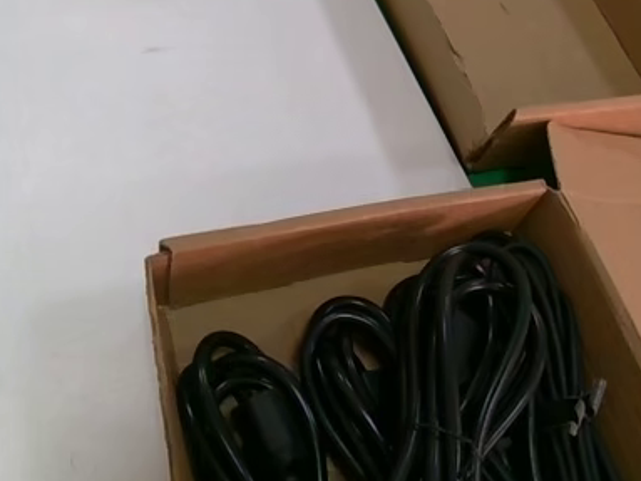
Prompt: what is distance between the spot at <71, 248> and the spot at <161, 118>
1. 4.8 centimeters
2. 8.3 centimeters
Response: 2

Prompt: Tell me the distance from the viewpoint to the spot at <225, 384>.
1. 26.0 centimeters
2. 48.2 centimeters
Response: 1

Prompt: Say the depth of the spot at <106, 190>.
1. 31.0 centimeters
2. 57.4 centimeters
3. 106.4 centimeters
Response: 1

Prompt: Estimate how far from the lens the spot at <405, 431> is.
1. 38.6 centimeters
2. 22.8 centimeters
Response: 2

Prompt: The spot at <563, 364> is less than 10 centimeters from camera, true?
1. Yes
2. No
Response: 2

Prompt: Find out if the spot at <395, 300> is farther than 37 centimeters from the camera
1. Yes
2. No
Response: 2

